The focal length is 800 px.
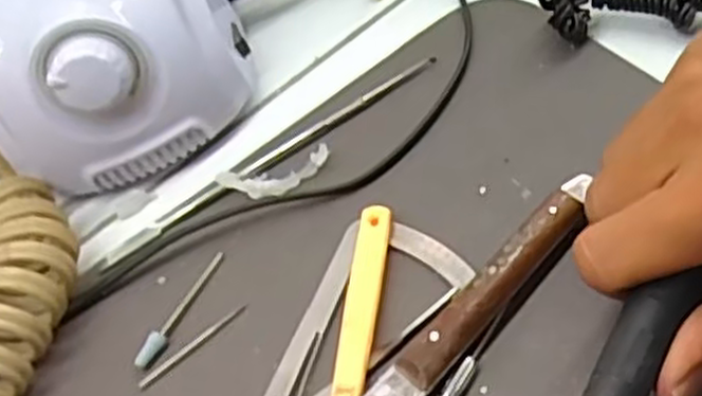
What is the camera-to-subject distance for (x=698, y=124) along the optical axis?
23.0cm

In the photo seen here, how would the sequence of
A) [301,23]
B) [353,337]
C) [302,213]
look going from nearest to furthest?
1. [353,337]
2. [302,213]
3. [301,23]

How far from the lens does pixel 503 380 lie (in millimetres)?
279

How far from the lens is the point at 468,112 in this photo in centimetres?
34.7

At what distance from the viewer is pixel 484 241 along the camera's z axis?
1.026 feet

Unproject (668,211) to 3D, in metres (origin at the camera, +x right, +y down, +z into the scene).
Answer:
(0.094, 0.005, 0.227)

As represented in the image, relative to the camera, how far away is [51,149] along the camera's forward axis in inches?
13.99

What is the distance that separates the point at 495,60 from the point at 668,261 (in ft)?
0.53

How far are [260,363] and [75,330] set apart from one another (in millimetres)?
76

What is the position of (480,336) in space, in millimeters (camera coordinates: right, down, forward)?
(45, 47, 279)

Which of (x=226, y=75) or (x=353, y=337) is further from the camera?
(x=226, y=75)

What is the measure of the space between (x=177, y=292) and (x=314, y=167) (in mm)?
70

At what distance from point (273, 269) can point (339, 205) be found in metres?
0.04

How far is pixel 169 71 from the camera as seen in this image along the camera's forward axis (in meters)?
0.35

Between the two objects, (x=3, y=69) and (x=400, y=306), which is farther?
(x=3, y=69)

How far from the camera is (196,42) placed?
0.36 m

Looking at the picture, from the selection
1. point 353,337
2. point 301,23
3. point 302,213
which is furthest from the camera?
point 301,23

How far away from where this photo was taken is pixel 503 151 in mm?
331

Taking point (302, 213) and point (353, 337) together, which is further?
point (302, 213)

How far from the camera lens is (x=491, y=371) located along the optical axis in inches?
11.13

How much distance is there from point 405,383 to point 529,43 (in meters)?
0.17

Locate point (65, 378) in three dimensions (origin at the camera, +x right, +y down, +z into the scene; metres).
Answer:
(-0.098, 0.063, 0.328)

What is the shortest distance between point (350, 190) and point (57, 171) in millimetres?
118
